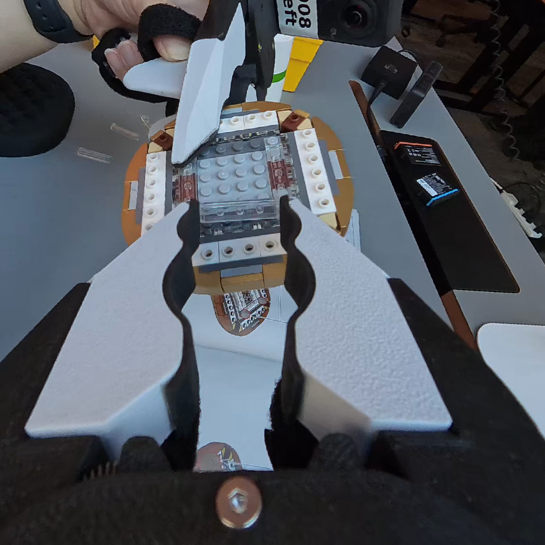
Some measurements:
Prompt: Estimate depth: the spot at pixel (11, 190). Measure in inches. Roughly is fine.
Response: 12 in

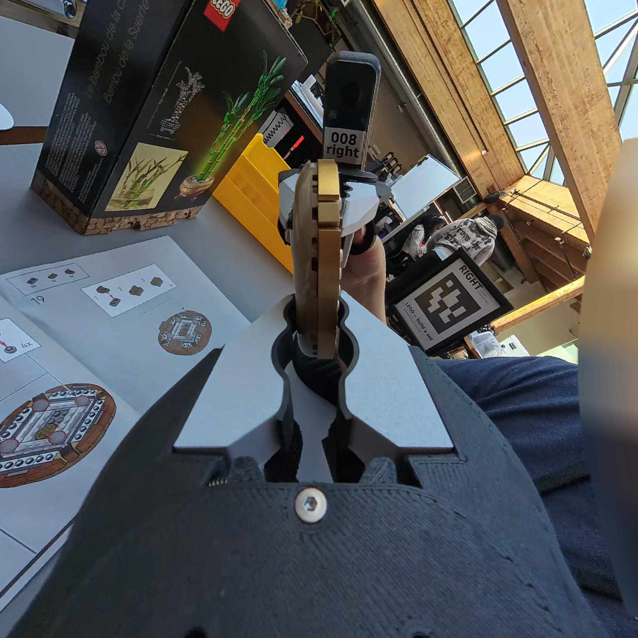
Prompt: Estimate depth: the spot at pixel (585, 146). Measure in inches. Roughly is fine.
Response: 141 in

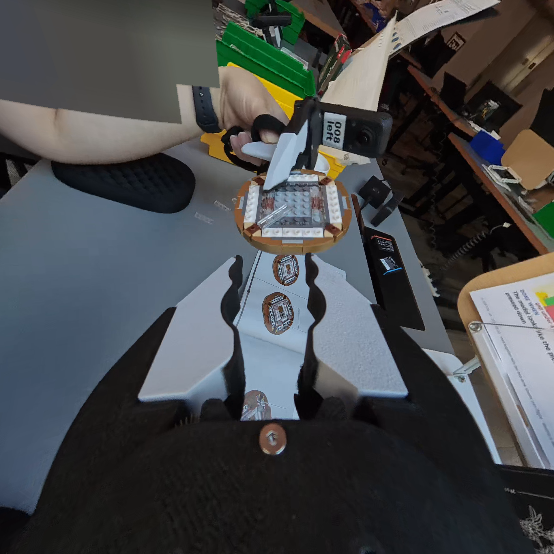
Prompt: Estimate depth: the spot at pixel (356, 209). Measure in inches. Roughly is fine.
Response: 24 in

